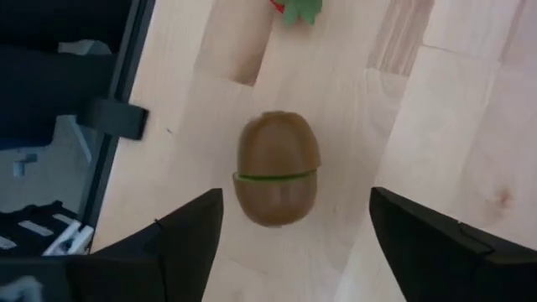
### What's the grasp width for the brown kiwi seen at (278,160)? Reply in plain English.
Probably around 43 mm.

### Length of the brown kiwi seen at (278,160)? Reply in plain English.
I'd say 62 mm.

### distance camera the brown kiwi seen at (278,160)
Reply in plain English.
Depth: 140 mm.

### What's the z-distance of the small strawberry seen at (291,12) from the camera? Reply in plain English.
Estimated at 159 mm.

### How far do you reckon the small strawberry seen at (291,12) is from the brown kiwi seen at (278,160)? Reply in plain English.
About 89 mm apart.

